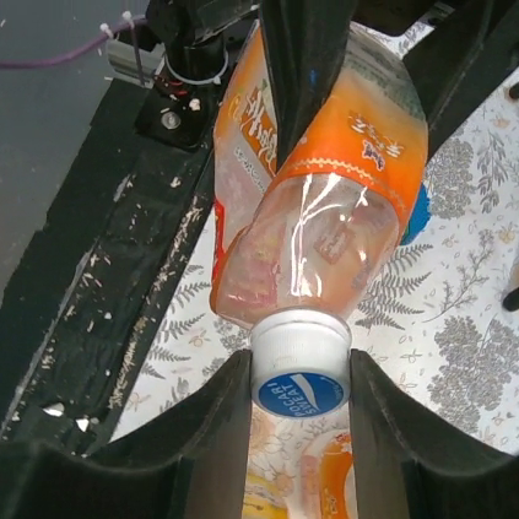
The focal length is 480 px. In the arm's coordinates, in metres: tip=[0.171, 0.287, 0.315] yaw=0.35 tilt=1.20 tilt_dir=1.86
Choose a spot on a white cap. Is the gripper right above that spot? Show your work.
White cap: at (299, 344)
Spot straight below the gripper: (302, 361)
Gap right in the image ≈ -0.003 m
Gap up in the image ≈ 0.002 m
Image right, in the arm's axes = (cos(yaw), sin(yaw)) = (cos(0.35), sin(0.35)) = (0.939, 0.343)
Image up, in the arm's axes = (-sin(yaw), cos(yaw)) = (-0.343, 0.939)
Move = gap right × image right + gap up × image up = -0.003 × (0.939, 0.343) + 0.002 × (-0.343, 0.939) = (-0.004, 0.001) m
Goal = tip + move = (0.171, 0.287) + (-0.004, 0.001) = (0.167, 0.288) m
Length of the move = √((-0.004)² + 0.001²) = 0.004 m
Lined up (within 0.02 m)? 0.004 < 0.02, so yes
